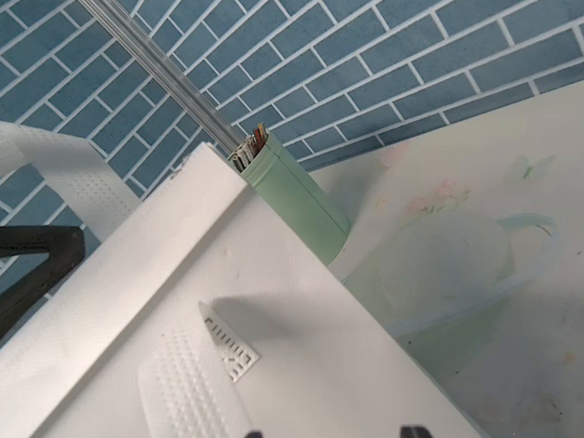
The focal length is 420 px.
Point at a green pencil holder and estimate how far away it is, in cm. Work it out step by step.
Position in the image: (283, 183)
Edges: (257, 155), (342, 246)
Size in the image = sqrt((342 - 257)^2 + (246 - 155)^2) = 125 px
Physical size ≈ 15.7 cm
Distance from the camera = focal length * physical size / size in the image = 420 * 15.7 / 125 = 52.8 cm
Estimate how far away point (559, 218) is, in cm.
36.0
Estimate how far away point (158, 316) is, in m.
0.15
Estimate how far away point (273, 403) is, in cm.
16.5
